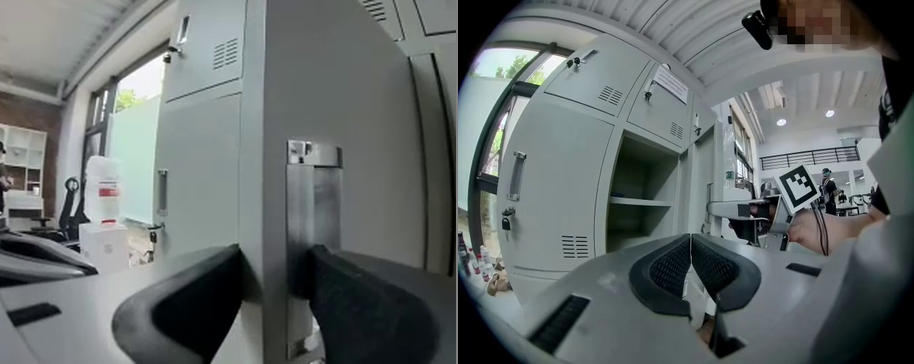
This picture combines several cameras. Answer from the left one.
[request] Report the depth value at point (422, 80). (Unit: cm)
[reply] I'd say 18.5 cm.
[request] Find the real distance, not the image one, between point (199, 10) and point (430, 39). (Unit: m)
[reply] Straight line: 0.561 m.
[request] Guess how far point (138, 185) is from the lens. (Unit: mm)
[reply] Point (138, 185) sits about 2186 mm away.
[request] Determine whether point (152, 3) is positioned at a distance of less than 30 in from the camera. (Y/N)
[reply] N
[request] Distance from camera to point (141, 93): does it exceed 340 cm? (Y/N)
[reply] N
